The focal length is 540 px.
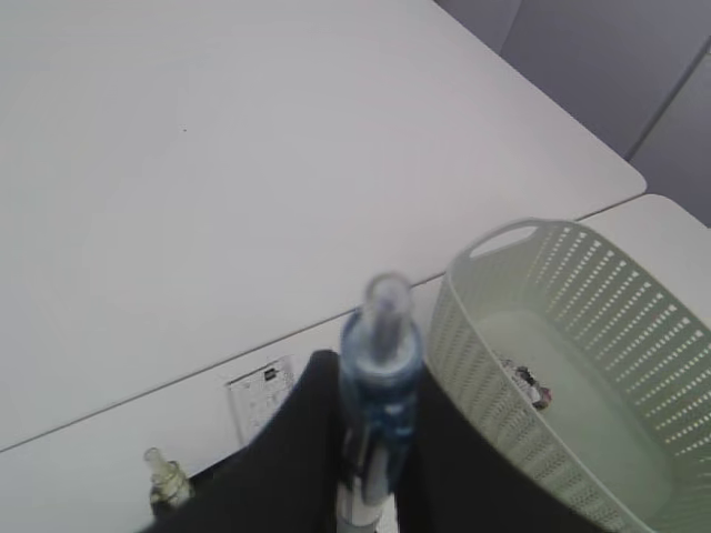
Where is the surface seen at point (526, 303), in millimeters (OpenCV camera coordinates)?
(142, 46, 458)

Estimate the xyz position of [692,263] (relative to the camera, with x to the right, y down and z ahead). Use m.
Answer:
(0.340, 0.015, 0.557)

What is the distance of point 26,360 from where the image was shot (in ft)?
1.157

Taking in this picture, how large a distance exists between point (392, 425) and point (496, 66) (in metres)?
0.757

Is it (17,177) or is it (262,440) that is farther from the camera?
(17,177)

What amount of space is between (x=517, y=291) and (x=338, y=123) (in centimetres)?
27.2

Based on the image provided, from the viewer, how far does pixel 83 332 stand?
373 mm

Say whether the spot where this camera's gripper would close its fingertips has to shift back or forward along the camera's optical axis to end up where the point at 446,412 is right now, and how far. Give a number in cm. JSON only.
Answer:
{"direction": "back", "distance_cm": 2.9}

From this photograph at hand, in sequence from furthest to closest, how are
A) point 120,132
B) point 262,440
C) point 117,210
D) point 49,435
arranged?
point 120,132
point 117,210
point 49,435
point 262,440

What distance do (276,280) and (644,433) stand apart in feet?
0.972

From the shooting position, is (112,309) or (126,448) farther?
(112,309)

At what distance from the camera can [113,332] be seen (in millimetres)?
377

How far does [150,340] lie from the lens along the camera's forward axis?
14.92 inches

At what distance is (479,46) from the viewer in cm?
79.3

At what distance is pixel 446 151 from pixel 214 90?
0.851 feet

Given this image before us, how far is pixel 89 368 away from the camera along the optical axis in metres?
0.357

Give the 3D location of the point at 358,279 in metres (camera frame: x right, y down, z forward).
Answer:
(0.002, 0.025, 0.453)

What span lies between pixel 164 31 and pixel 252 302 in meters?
0.405

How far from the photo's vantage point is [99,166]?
48.2cm

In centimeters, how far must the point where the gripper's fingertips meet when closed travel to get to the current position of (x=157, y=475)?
12.4

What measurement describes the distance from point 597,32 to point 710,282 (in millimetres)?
459

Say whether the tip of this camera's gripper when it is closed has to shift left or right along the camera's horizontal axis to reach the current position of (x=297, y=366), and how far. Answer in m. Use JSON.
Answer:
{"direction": "left", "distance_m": 0.044}

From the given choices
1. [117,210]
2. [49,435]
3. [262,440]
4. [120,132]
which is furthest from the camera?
[120,132]

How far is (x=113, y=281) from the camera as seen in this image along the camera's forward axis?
0.405 m

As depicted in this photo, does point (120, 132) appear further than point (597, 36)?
No

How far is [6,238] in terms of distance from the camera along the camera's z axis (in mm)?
412

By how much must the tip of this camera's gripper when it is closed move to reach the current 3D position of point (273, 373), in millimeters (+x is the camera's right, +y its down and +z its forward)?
(-37, 22, 113)
